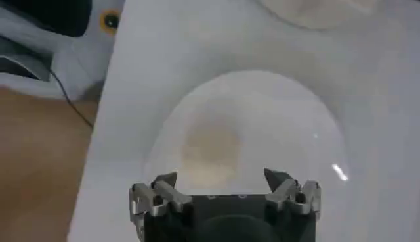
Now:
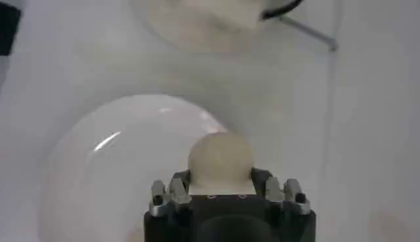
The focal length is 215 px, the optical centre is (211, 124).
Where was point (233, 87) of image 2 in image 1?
[333, 68]
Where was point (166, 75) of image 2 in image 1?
[265, 52]
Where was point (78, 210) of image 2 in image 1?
[179, 191]
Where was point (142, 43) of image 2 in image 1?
[242, 15]
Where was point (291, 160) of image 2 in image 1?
[391, 152]
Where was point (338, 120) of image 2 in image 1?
out of view
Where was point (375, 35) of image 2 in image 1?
out of view
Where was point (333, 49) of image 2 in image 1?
out of view
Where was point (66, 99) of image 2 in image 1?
[168, 73]
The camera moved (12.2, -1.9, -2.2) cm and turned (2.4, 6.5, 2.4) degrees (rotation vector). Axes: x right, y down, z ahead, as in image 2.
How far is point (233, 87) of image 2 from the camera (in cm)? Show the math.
Same point in image 1: (333, 68)
Lens distortion: small
Corrected for the turn = (333, 68) rotated by (-2.4, -6.5, -2.4) degrees = (300, 76)
Shift in x = 300 - 233 = 67 px
Pixels from centre = 300 - 211 = 89 px
Depth = (focal length · move right - pixels from centre · move ahead) / shift = (215 · 12.2 - 89 · (-2.2)) / 67 = (2623 - (-195.8)) / 67 = 2818.8 / 67 = 42.1 cm
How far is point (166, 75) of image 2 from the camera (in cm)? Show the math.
Same point in image 1: (265, 52)
Lens distortion: small
Corrected for the turn = (265, 52) rotated by (-2.4, -6.5, -2.4) degrees = (236, 62)
Shift in x = 236 - 166 = 70 px
Pixels from centre = 236 - 211 = 25 px
Depth = (focal length · move right - pixels from centre · move ahead) / shift = (215 · 12.2 - 25 · (-2.2)) / 70 = (2623 - (-55)) / 70 = 2678 / 70 = 38.3 cm
